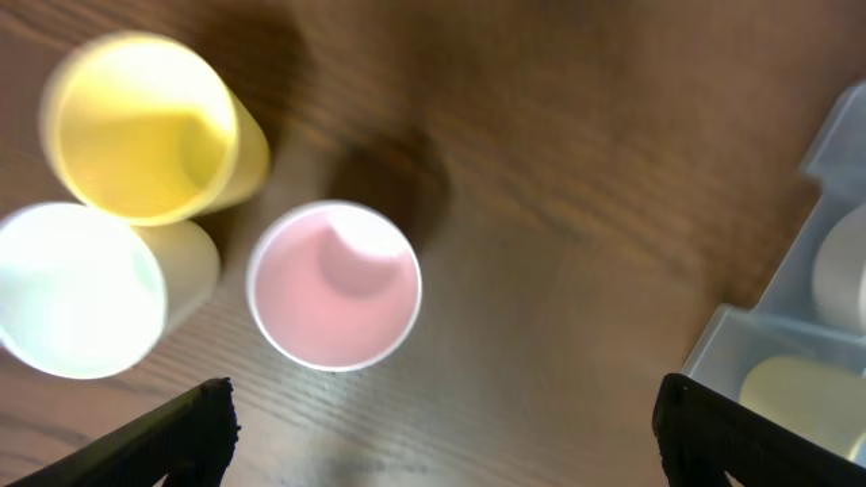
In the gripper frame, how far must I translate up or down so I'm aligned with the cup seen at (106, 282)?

Down 35 mm

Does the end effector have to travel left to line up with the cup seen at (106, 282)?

Yep

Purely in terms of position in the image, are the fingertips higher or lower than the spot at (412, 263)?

Lower

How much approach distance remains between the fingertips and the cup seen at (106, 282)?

Approx. 107 mm

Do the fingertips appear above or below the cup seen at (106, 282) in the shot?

Below

